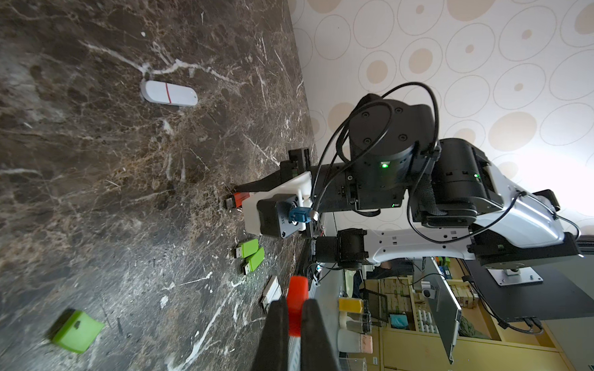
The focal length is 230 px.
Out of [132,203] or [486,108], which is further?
[486,108]

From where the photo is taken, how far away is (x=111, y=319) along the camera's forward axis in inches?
6.26

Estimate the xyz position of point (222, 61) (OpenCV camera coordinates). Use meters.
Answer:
(-0.101, -0.157, 0.303)

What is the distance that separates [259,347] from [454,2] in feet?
2.544

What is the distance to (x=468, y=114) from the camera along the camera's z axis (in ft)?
2.126

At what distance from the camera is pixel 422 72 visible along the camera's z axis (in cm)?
63.1

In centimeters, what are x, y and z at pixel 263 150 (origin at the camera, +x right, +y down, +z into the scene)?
(-5.8, -5.7, 39.5)

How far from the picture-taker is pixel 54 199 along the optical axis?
0.135 meters

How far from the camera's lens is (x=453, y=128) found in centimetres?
67.4

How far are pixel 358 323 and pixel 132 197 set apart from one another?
2.824 ft

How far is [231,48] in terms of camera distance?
0.326m

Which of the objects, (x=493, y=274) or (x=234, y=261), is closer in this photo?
(x=234, y=261)

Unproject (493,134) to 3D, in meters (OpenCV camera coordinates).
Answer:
(0.558, -0.138, 0.654)

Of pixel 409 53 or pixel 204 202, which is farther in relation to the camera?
pixel 409 53

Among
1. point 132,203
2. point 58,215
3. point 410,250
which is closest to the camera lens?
point 58,215

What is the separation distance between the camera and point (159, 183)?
7.96 inches

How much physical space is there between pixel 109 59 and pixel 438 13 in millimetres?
708

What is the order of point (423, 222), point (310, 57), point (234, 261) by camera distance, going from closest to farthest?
point (423, 222), point (234, 261), point (310, 57)

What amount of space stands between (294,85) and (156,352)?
1.798 ft

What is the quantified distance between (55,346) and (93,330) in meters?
0.017

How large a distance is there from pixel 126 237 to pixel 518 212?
0.409 m

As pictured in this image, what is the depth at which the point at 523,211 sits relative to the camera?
27.7 cm

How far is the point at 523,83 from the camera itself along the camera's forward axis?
58.7cm
